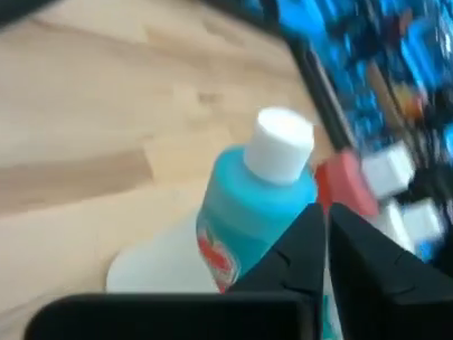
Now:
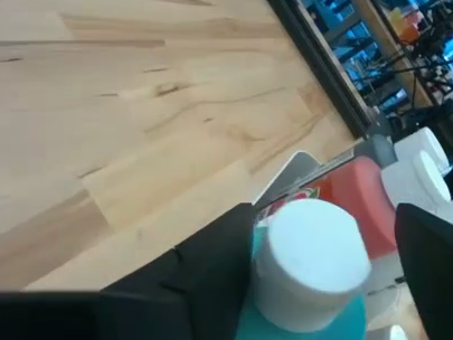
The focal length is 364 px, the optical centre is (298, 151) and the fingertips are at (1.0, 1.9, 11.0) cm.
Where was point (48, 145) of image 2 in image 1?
[125, 112]
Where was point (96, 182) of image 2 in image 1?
[151, 147]
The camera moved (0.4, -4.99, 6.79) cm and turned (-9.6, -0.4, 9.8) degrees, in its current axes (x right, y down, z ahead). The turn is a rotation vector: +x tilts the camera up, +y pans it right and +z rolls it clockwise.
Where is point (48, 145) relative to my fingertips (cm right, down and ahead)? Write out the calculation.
In image 1: (125, 112)
Lens distortion: small
Without the rotation = (125, 112) rotated by (9.6, 0.4, -9.8) degrees = (114, 80)
Parallax in x = 114 - 48 = 66 px
Pixels from centre = 114 - 298 = -184 px
Depth = (focal length × move right - pixels from centre × move ahead) / parallax = (364 × 0.4 - (-184) × 6.79) / 66 = (145.6 - (-1249.36)) / 66 = 1394.96 / 66 = 21.1 cm
Right of the camera ≈ -14.7 cm
Down from the camera ≈ -0.3 cm
Offset = (right, down, depth) - fingertips = (-14.7, -0.3, 21.1) - (1.0, 1.9, 11.0) = (-15.7, -2.2, 10.1) cm
If I closed now, would that point be between the fingertips? no
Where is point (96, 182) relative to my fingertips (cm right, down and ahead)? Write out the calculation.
In image 1: (151, 147)
Lens distortion: small
Without the rotation = (151, 147) rotated by (9.6, 0.4, -9.8) degrees = (149, 111)
Parallax in y = 111 - 182 = -71 px
Pixels from centre = 111 - 151 = -40 px
Depth = (focal length × move down - pixels from centre × move ahead) / parallax = (364 × (-4.99) - (-40) × 6.79) / (-71) = (-1816.36 - (-271.6)) / (-71) = -1544.76 / (-71) = 21.8 cm
Right of the camera = (x - centre x) × depth / focal length = (96 - 298) × 21.8 / 364 = -12.1 cm
Down from the camera = (y - centre y) × depth / focal length = (182 - 151) × 21.8 / 364 = 1.9 cm
Offset = (right, down, depth) - fingertips = (-12.1, 1.9, 21.8) - (1.0, 1.9, 11.0) = (-13.1, 0.0, 10.8) cm
If I closed now, would that point be between the fingertips? no
